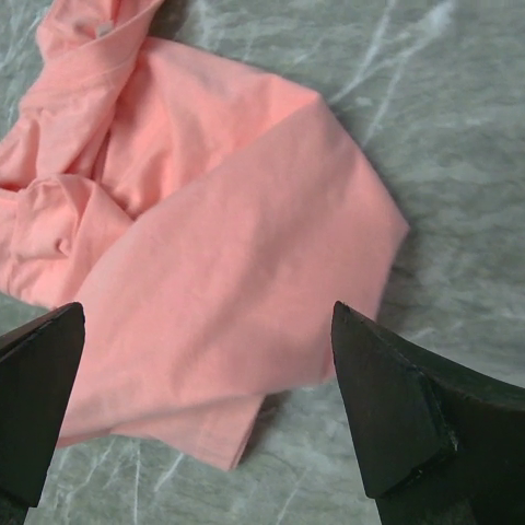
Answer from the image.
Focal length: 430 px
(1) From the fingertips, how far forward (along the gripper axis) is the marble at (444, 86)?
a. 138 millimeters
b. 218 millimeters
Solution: a
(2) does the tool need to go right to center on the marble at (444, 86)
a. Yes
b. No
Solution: a
